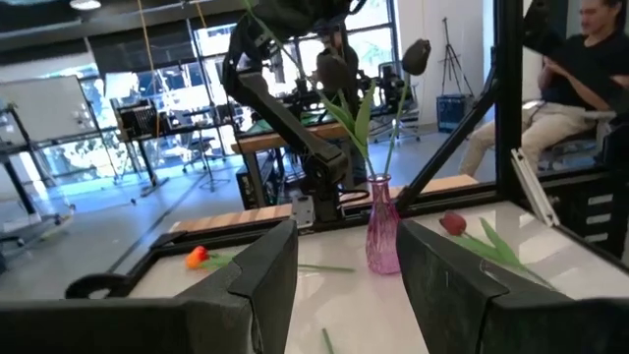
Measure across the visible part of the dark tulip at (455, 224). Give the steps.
Physical span ~ 4.0 cm
Edge pixels: (445, 214), (463, 232)
Apparent span = sqrt((463 - 445)**2 + (232 - 214)**2) = 25 px
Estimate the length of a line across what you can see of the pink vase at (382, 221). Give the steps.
Physical span ~ 14.8 cm
Edge pixels: (382, 175), (382, 273)
Apparent span = 273 - 175 = 98 px
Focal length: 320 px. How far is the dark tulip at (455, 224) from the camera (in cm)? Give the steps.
Distance = focal length * physical span / apparent span = 320 * 4.0 / 25 = 51.2 cm
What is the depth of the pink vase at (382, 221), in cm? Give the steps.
Distance = focal length * physical span / apparent span = 320 * 14.8 / 98 = 48.3 cm
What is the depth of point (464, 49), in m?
4.29
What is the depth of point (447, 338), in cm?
7.3
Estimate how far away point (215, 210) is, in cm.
321.7
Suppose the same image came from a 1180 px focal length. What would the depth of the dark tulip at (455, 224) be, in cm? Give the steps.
Distance = focal length * physical span / apparent span = 1180 * 4.0 / 25 = 188.8 cm
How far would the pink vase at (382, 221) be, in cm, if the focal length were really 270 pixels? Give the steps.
Distance = focal length * physical span / apparent span = 270 * 14.8 / 98 = 40.8 cm
